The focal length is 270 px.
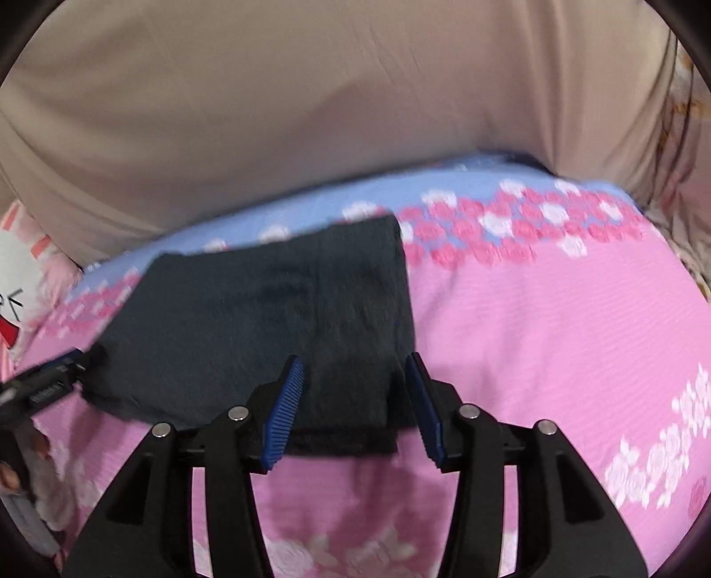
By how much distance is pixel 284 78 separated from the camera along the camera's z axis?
0.202 m

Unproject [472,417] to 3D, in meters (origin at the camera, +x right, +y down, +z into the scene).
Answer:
(0.036, 0.039, 0.071)

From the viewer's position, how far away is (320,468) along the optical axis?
0.134 meters

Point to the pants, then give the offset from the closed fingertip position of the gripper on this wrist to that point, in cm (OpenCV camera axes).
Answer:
(275,320), offset (-5.4, -1.6, 5.1)

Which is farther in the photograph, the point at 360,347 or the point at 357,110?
the point at 357,110

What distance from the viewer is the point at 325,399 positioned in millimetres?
130

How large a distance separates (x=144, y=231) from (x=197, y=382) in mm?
420

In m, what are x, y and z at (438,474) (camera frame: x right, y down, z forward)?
(0.046, 0.102, 0.120)

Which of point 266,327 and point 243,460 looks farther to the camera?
point 266,327

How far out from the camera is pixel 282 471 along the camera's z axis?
134 millimetres

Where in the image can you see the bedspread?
[556, 320]

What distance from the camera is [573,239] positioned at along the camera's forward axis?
22.2 centimetres

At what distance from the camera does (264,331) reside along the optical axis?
0.175m

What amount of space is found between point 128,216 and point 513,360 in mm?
574

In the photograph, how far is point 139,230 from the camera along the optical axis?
0.389 m

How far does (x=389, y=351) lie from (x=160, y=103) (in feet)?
1.110

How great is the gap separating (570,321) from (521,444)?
156 mm

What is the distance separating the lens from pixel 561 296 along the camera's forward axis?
181 millimetres

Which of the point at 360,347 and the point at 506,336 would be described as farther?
the point at 506,336
